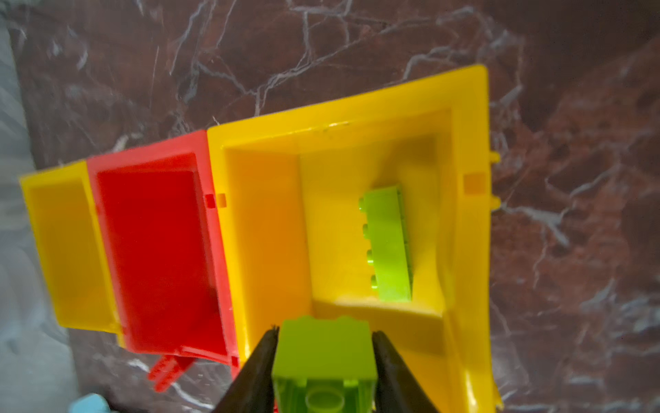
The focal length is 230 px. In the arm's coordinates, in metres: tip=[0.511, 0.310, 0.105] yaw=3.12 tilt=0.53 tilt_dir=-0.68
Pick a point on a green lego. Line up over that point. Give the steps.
Green lego: pixel (323, 357)
Going straight down, the gripper lands at: (318, 341)
Error right in the image ≈ 0.009 m
Error up in the image ≈ 0.007 m (measured parallel to the ground, though from here the point appears below the landing spot)
Image right, in the arm's axes = (cos(yaw), sin(yaw)) = (cos(3.12), sin(3.12)) = (-1.000, 0.022)
Image up, in the arm's axes = (-sin(yaw), cos(yaw)) = (-0.022, -1.000)
Move = error right · image right + error up · image up = 0.009 · (-1.000, 0.022) + 0.007 · (-0.022, -1.000) = (-0.009, -0.007) m
Goal = tip + move = (0.511, 0.310) + (-0.009, -0.007) = (0.502, 0.303) m
Length of the move = √((-0.009)² + (-0.007)²) = 0.011 m
Already lined up (within 0.02 m)? 0.011 < 0.02, so yes
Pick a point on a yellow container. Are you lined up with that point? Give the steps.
Yellow container: pixel (471, 118)
Going straight down, the gripper lands at: (318, 341)
Error right in the image ≈ 0.048 m
Error up in the image ≈ 0.080 m
Image right, in the arm's axes = (cos(yaw), sin(yaw)) = (cos(3.12), sin(3.12)) = (-1.000, 0.022)
Image up, in the arm's axes = (-sin(yaw), cos(yaw)) = (-0.022, -1.000)
Move = error right · image right + error up · image up = 0.048 · (-1.000, 0.022) + 0.080 · (-0.022, -1.000) = (-0.050, -0.079) m
Goal = tip + move = (0.511, 0.310) + (-0.050, -0.079) = (0.461, 0.231) m
Length of the move = √((-0.050)² + (-0.079)²) = 0.093 m
Lined up (within 0.02 m)? 0.093 ≥ 0.02, so no
